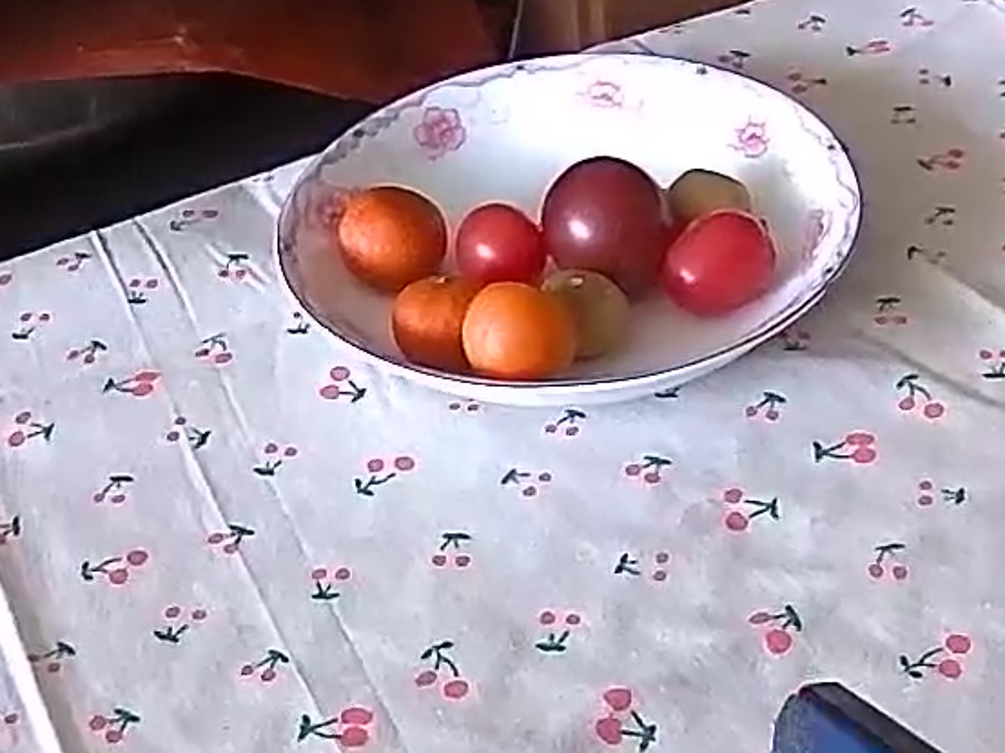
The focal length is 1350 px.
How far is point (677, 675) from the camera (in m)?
0.299
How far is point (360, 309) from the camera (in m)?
0.405
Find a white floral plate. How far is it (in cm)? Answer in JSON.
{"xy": [497, 133], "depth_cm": 46.3}
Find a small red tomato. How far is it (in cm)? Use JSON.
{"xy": [719, 264], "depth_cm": 37.2}
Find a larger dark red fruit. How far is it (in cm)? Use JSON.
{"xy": [608, 207], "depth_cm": 38.0}
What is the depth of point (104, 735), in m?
0.310
